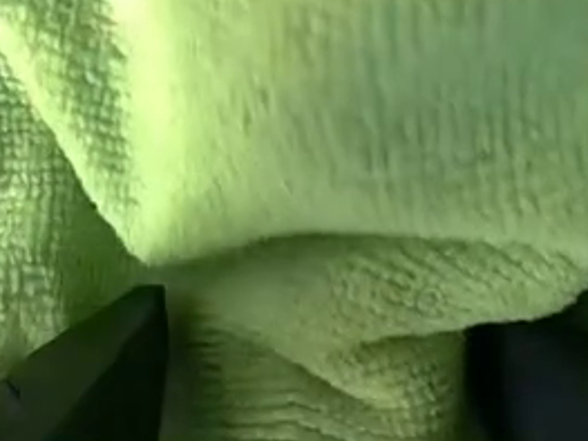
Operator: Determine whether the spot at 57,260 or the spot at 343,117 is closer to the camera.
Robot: spot at 343,117
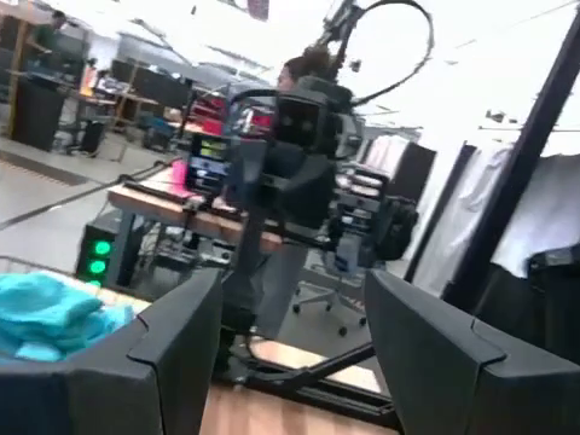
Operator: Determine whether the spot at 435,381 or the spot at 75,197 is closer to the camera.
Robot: spot at 435,381
